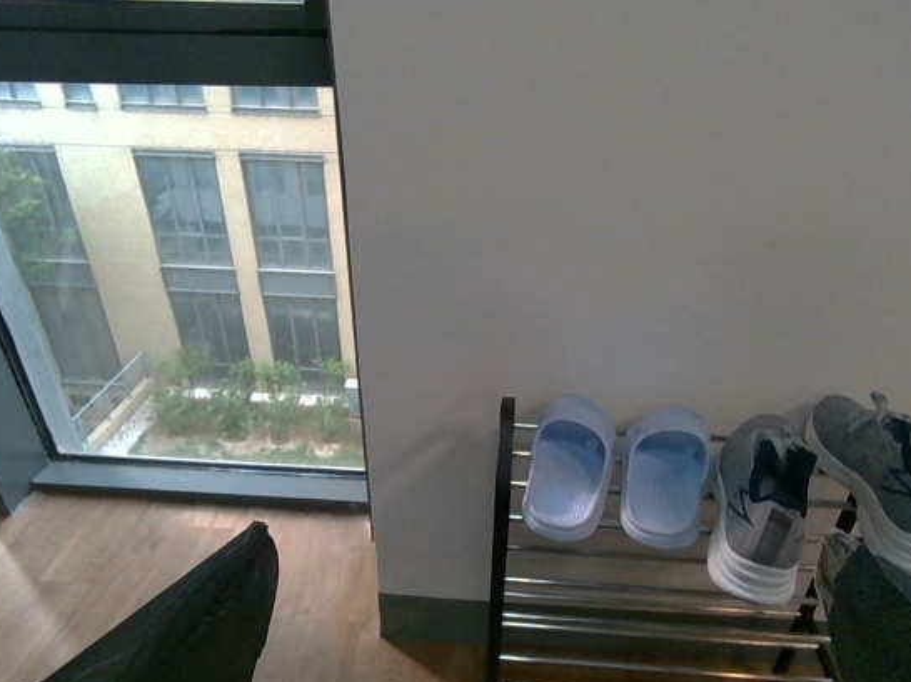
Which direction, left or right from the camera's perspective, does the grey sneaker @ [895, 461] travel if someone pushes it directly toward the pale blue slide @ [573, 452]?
Left.
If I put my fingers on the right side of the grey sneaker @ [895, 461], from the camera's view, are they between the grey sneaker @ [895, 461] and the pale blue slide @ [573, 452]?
No.
